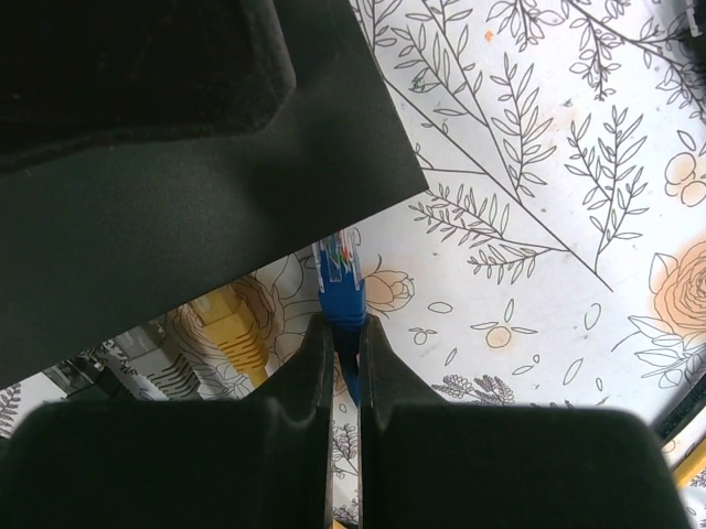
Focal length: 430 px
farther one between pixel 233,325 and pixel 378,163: pixel 233,325
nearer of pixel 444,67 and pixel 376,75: pixel 376,75
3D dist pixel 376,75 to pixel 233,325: 8 centimetres
